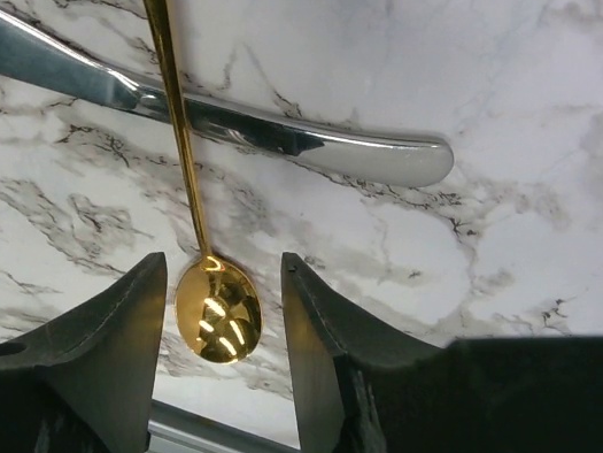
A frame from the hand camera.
Measured from the fingertips, the gold spoon seen at <217, 311> is 5.0 centimetres away.
The side-to-side move that centers the gripper on the silver knife seen at <330, 145> is 3.6 centimetres right.
Counting only the direction the gripper points, the silver knife seen at <330, 145> is ahead of the jaw tips by 3.1 centimetres.
